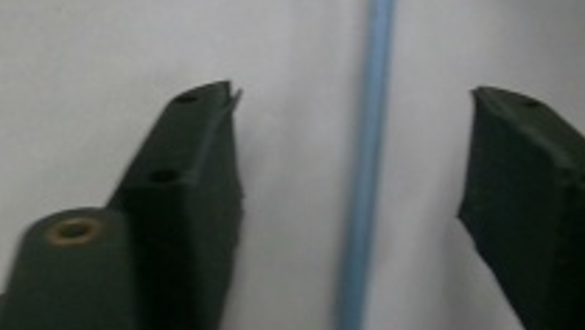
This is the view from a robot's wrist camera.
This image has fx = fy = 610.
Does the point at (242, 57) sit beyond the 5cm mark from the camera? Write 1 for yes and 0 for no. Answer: 1
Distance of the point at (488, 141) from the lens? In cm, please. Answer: 9.3cm
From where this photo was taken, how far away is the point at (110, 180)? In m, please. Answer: 0.111m
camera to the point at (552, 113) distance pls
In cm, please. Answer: 8.9cm
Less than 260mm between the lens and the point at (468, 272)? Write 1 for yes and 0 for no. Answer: 1
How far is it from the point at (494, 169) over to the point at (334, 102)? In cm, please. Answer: 4.2cm
